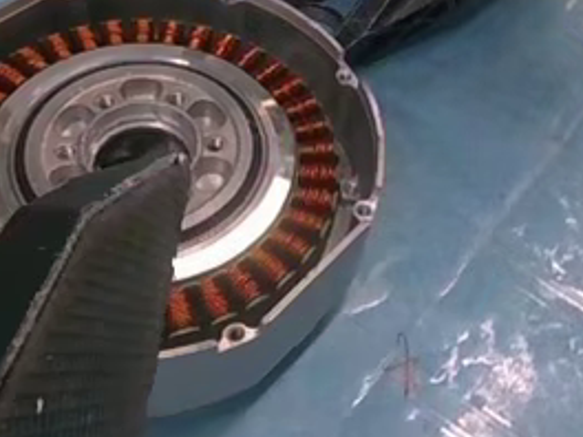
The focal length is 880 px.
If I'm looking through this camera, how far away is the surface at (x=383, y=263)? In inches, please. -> about 7.8 in
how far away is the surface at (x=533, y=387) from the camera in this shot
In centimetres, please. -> about 18.4 cm
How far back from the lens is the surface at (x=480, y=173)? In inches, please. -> about 8.5 in
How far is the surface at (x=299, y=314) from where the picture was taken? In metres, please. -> about 0.164 m
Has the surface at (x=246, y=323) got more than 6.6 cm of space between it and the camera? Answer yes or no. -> yes
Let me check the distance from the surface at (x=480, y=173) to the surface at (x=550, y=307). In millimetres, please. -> about 39 mm
